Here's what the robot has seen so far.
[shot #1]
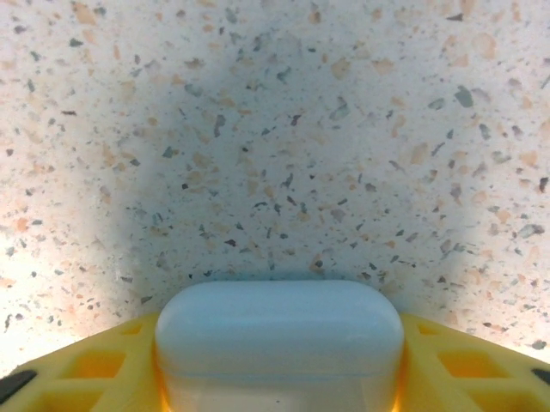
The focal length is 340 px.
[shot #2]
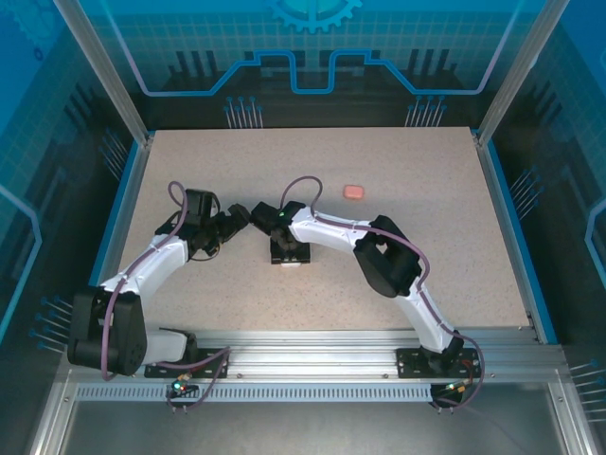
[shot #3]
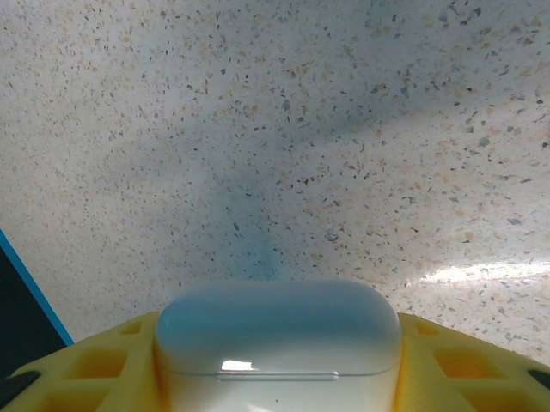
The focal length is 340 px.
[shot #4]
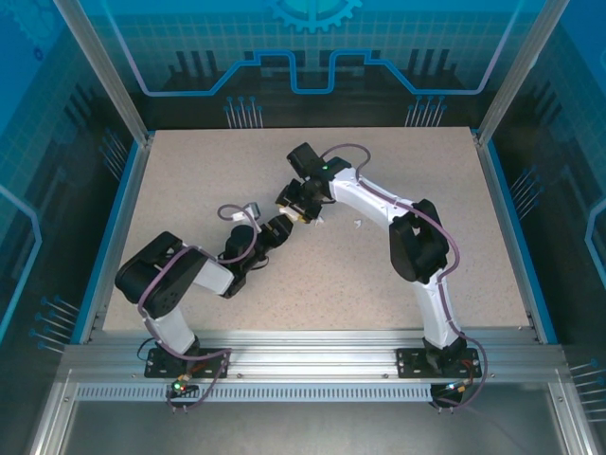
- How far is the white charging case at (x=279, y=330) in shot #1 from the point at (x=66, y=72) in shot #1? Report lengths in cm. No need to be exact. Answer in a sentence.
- The distance of the white charging case at (x=279, y=330) in shot #1 from the point at (x=66, y=72) in shot #1 is about 7 cm.
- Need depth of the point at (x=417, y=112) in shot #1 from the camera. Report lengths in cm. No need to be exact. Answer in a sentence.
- The point at (x=417, y=112) in shot #1 sits 7 cm from the camera.
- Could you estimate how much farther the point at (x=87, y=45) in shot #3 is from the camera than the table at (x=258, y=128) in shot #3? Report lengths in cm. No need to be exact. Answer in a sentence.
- The depth gap between the table at (x=258, y=128) in shot #3 and the farther point at (x=87, y=45) in shot #3 is 4 cm.
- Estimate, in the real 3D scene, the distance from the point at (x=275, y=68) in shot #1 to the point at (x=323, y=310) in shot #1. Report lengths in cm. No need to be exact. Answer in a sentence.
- The actual distance between the point at (x=275, y=68) in shot #1 and the point at (x=323, y=310) in shot #1 is close to 5 cm.
